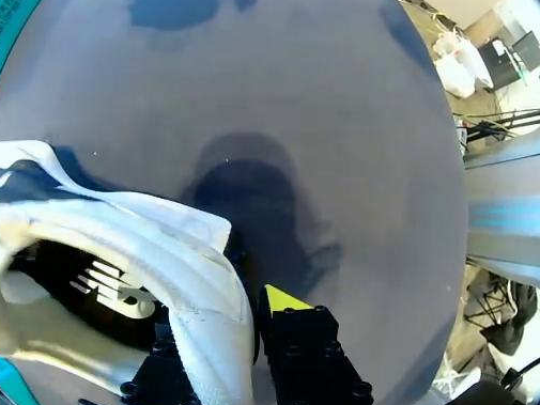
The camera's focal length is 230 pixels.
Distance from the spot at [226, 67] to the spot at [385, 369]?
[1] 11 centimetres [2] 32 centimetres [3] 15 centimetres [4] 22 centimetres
2
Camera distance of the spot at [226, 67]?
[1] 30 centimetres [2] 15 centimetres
2
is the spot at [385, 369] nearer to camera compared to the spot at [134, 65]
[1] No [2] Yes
1
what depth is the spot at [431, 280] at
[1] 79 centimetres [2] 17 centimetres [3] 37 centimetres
2
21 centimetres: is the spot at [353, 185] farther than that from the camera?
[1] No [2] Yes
1
